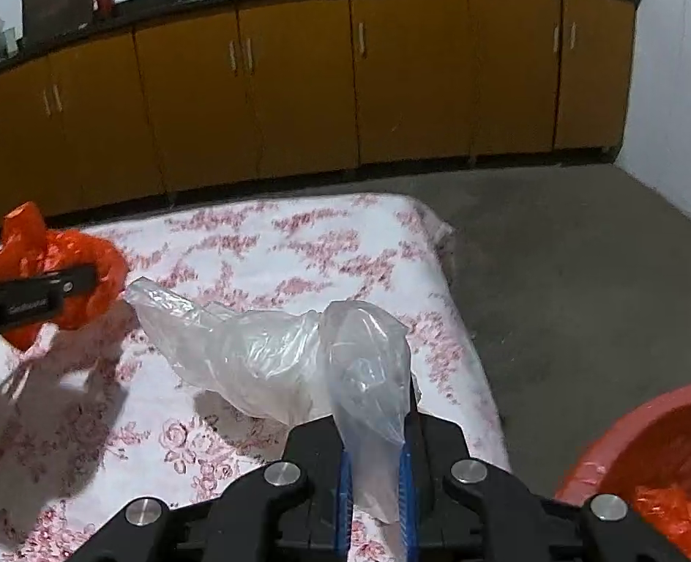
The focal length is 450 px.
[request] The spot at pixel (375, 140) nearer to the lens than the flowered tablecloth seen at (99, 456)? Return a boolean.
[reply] False
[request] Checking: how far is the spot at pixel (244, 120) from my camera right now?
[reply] Maybe 151.3 centimetres.
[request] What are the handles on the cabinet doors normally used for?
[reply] They are normally used for pulling the doors open and pushing them shut.
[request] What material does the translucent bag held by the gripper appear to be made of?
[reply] Thin plastic
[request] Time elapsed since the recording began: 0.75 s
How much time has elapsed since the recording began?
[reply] 0.75 s
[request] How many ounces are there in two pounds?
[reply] There are 32 ounces in two pounds.
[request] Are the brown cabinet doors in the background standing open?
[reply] No, the brown cabinet doors are closed.
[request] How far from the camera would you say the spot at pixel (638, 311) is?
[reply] 98.1 centimetres.
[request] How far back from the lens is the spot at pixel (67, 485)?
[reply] It's about 19.8 centimetres away.
